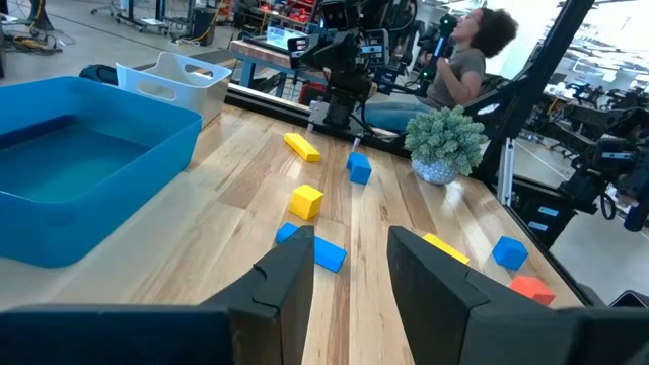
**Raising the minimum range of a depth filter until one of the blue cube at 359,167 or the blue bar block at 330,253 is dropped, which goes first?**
The blue bar block.

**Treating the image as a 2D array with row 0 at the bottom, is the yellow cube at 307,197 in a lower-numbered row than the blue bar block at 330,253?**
No.

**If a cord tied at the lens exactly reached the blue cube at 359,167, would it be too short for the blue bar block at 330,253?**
No.

